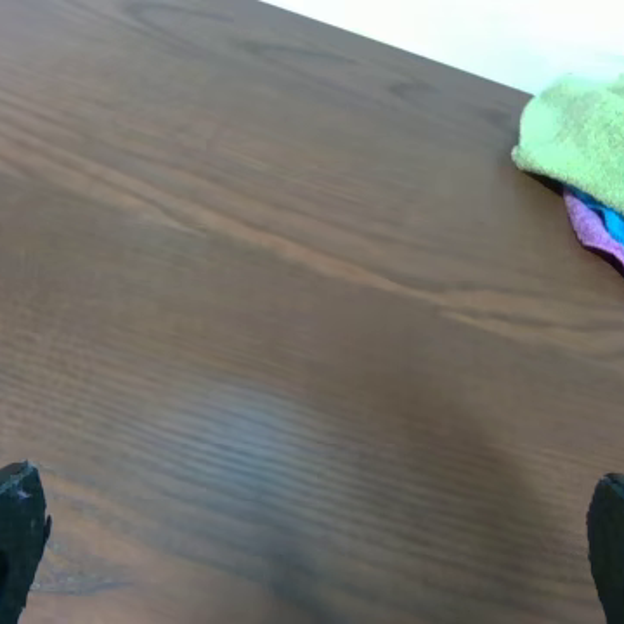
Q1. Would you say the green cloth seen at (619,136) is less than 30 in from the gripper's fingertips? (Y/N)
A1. Y

